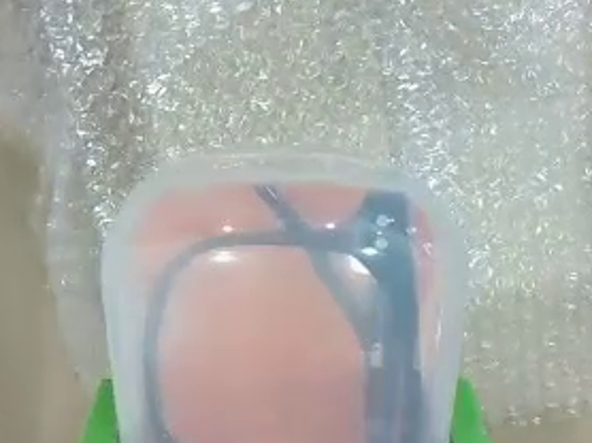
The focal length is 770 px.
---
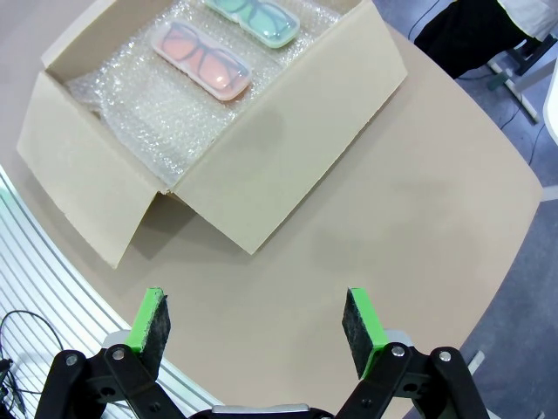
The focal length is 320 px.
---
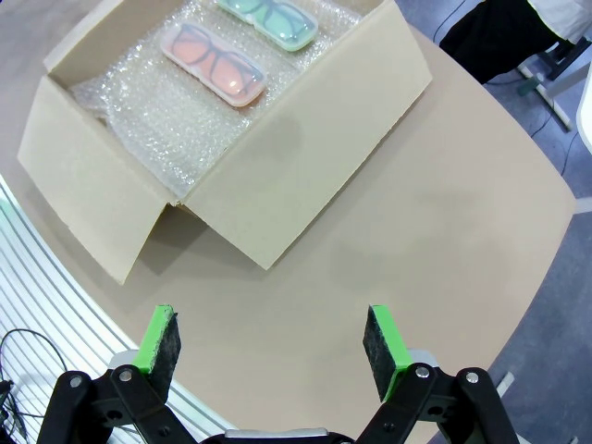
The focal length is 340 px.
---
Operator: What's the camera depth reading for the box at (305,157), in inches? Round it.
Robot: about 14 inches
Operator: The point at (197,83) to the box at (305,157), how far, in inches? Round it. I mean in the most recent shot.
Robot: about 7 inches
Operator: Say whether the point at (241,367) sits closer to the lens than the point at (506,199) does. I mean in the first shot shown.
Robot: yes
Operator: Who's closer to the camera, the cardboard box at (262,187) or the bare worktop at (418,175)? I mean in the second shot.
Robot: the cardboard box
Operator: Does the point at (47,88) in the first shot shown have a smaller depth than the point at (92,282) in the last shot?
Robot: yes
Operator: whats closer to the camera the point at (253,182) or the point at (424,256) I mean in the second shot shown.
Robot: the point at (253,182)
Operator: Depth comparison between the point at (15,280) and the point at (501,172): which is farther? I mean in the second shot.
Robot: the point at (501,172)
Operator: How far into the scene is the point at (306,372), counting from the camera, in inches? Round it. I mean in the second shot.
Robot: about 15 inches
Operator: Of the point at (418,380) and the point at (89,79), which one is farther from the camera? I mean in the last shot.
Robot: the point at (89,79)
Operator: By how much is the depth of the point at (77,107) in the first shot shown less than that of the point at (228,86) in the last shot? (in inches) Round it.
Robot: 5 inches
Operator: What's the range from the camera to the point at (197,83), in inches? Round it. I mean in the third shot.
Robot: about 16 inches
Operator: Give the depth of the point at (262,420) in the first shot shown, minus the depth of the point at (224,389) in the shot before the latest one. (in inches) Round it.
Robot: -10 inches
